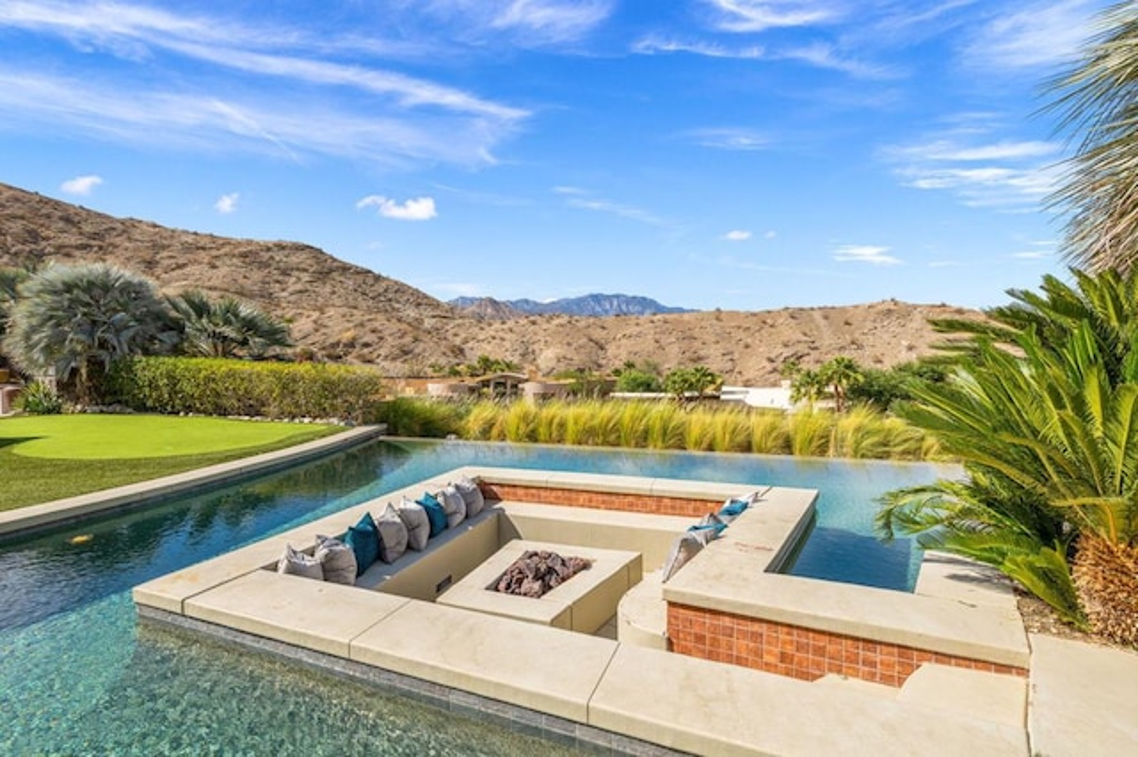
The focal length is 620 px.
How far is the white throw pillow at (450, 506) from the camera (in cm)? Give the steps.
Endpoints: (445, 485), (460, 523)
Actual size ≈ 36.1 cm
Apparent size = √((460 - 445)² + (523 - 485)²) = 41 px
Distance = focal length · actual size / apparent size = 620 · 36.1 / 41 = 545.9 cm
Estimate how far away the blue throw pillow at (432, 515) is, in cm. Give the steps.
Endpoints: (425, 492), (439, 534)
Actual size ≈ 38.0 cm
Apparent size = √((439 - 425)² + (534 - 492)²) = 44 px
Distance = focal length · actual size / apparent size = 620 · 38.0 / 44 = 535.5 cm
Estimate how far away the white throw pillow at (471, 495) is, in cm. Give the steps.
Endpoints: (460, 479), (475, 516)
Actual size ≈ 37.6 cm
Apparent size = √((475 - 460)² + (516 - 479)²) = 40 px
Distance = focal length · actual size / apparent size = 620 · 37.6 / 40 = 582.8 cm
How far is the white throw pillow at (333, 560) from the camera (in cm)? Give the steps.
Endpoints: (335, 537), (335, 583)
Actual size ≈ 30.2 cm
Apparent size = 583 - 537 = 46 px
Distance = focal length · actual size / apparent size = 620 · 30.2 / 46 = 407.0 cm
